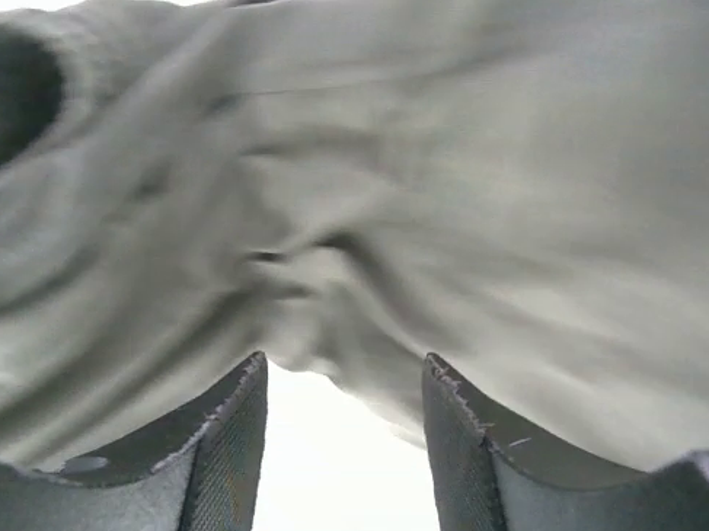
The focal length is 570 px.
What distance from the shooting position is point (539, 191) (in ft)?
0.660

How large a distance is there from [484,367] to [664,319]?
71 millimetres

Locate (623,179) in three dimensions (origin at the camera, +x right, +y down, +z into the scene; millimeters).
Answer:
(87, -28, 183)

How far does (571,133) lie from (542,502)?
15.2 cm

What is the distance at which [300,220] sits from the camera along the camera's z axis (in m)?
0.244

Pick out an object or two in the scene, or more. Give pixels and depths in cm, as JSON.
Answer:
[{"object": "fabric", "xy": [457, 186], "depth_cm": 21.9}]

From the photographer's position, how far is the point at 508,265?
0.220m

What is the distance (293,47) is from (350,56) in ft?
0.079

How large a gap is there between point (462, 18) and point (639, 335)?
0.418 ft

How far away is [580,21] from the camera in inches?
7.02

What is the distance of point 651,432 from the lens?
198 mm

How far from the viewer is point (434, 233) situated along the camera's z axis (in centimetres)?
23.1

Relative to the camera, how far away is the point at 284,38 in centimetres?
22.5

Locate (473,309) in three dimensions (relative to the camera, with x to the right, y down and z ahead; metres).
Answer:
(0.049, 0.017, 0.232)

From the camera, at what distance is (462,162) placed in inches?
8.46
